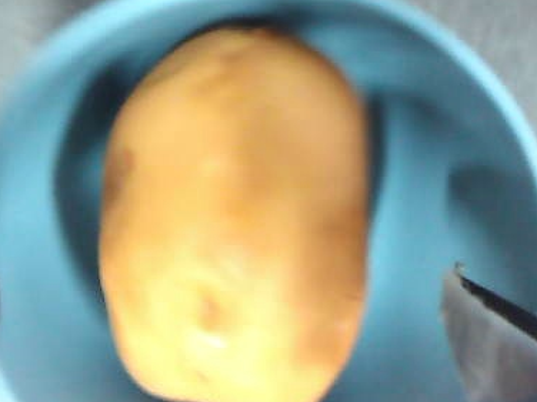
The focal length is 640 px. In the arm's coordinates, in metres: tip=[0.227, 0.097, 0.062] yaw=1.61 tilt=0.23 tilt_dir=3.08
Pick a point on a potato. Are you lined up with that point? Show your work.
Potato: at (234, 215)
Where the gripper would land: (230, 283)
Error right in the picture ≈ 0.002 m
Error up in the picture ≈ 0.013 m
Picture right, in the arm's axes = (cos(yaw), sin(yaw)) = (cos(1.61), sin(1.61)) = (-0.039, 0.999)
Picture up, in the arm's axes = (-sin(yaw), cos(yaw)) = (-0.999, -0.039)
Move = error right * picture right + error up * picture up = 0.002 * (-0.039, 0.999) + 0.013 * (-0.999, -0.039) = (-0.013, 0.001) m
New position = tip + move = (0.227, 0.097) + (-0.013, 0.001) = (0.214, 0.098) m
Distance to move = sqrt((-0.013)^2 + 0.001^2) = 0.013 m
Lined up (within 0.02 m)? 0.013 < 0.02, so yes
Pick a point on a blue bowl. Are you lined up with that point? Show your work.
Blue bowl: at (477, 194)
Where the gripper would land: (230, 283)
Error right in the picture ≈ 0.059 m
Error up in the picture ≈ 0.017 m
Picture right, in the arm's axes = (cos(yaw), sin(yaw)) = (cos(1.61), sin(1.61)) = (-0.039, 0.999)
Picture up, in the arm's axes = (-sin(yaw), cos(yaw)) = (-0.999, -0.039)
Move = error right * picture right + error up * picture up = 0.059 * (-0.039, 0.999) + 0.017 * (-0.999, -0.039) = (-0.019, 0.058) m
New position = tip + move = (0.227, 0.097) + (-0.019, 0.058) = (0.208, 0.155) m
Distance to move = sqrt((-0.019)^2 + 0.058^2) = 0.061 m
Lined up (within 0.02 m)? 0.061 >= 0.02, so no
